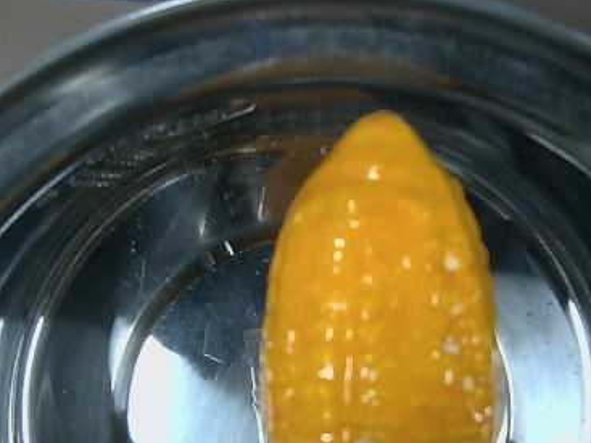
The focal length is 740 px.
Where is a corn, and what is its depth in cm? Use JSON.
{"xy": [377, 350], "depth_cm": 12.3}
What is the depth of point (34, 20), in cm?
26.9
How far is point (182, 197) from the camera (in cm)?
21.7
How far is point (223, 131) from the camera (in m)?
0.19
